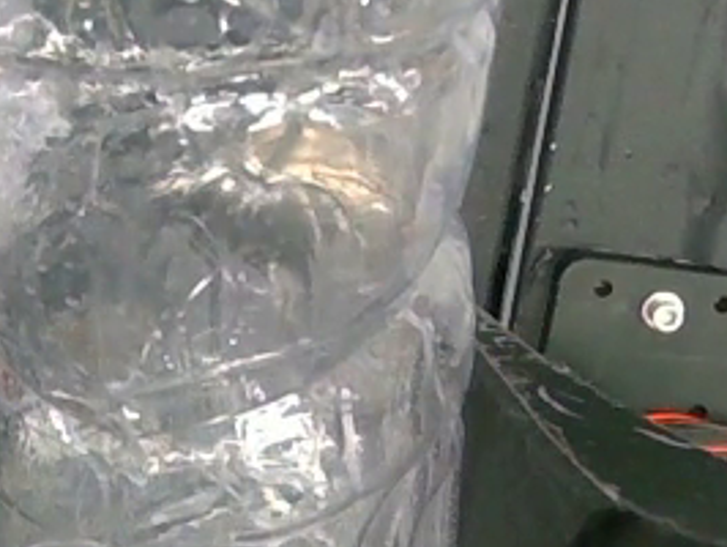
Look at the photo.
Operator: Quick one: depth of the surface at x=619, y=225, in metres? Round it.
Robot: Roughly 0.37 metres
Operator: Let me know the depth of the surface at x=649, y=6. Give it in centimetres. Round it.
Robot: Roughly 35 centimetres
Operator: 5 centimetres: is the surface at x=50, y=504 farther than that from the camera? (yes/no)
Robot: Yes
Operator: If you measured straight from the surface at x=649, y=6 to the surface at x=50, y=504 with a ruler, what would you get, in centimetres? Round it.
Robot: Roughly 29 centimetres
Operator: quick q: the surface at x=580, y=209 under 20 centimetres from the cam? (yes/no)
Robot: No
